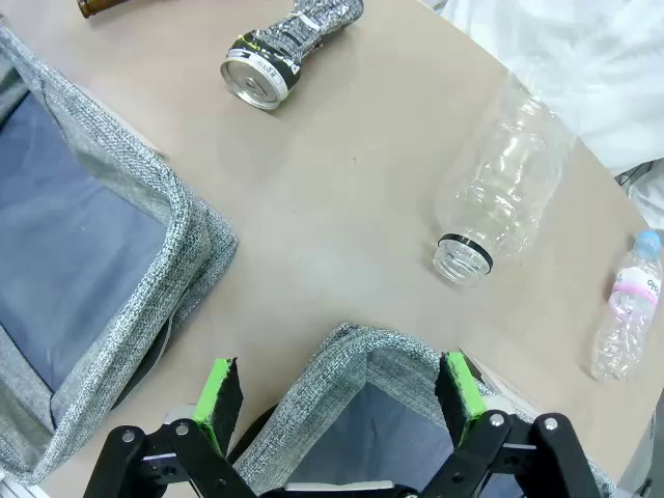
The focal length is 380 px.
(1) What's the camera depth reading for the black crushed can at <286, 51>? Tell me briefly.
Solution: 9.7 inches, roughly.
(2) The spot at pixel <300, 122> is further than the spot at pixel <162, 341> by how much? Tell me briefly.
Solution: Approximately 2.9 inches.
(3) I need to know which is nearer the camera, the spot at pixel <138, 21> or the spot at pixel <612, 234>. Tell me briefly.
Solution: The spot at pixel <138, 21>, it seems.
(4) Camera-to-spot at pixel <490, 284> range? Answer in a sentence.
Solution: I'd estimate 11.4 inches.
